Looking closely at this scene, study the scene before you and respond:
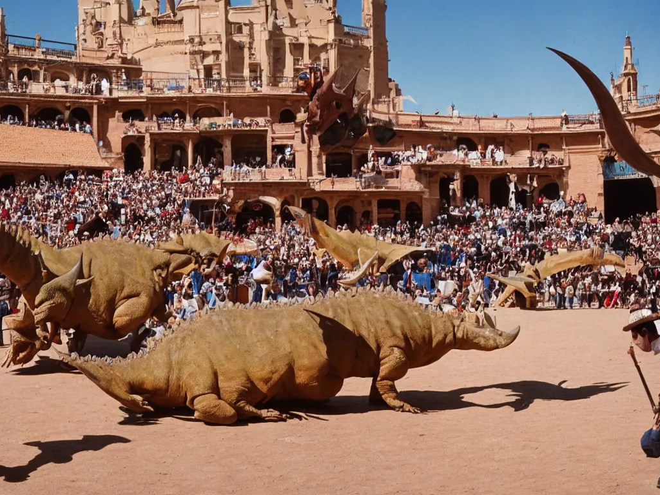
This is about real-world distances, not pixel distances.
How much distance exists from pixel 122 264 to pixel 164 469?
599 cm

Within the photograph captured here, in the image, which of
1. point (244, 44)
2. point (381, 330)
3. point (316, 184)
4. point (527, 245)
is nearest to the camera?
point (381, 330)

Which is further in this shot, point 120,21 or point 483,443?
point 120,21

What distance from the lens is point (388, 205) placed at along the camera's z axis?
42.7 meters

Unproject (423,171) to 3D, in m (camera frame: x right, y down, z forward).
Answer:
(4.65, -3.78, 41.79)

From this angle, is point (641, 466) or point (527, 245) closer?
point (641, 466)

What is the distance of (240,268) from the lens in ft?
81.3

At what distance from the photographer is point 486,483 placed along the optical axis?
730 centimetres

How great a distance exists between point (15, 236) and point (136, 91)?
124ft

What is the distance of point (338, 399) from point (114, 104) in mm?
41185

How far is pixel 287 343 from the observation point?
32.4 ft

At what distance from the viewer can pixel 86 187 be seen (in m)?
37.4

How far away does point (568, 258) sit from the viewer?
26.0m

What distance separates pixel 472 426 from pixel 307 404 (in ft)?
7.20

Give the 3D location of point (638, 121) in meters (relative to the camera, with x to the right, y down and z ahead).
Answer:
(17.30, -7.07, 47.27)

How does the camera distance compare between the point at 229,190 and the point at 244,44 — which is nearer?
the point at 229,190

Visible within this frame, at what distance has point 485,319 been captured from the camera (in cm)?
1164

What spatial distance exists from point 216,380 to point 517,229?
1153 inches

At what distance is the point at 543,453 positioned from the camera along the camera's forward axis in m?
8.24

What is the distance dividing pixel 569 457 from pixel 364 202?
32882mm

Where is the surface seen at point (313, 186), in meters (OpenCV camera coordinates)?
(-0.77, -2.84, 38.84)

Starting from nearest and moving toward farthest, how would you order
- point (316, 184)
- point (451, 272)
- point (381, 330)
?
point (381, 330), point (451, 272), point (316, 184)

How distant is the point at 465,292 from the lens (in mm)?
22507
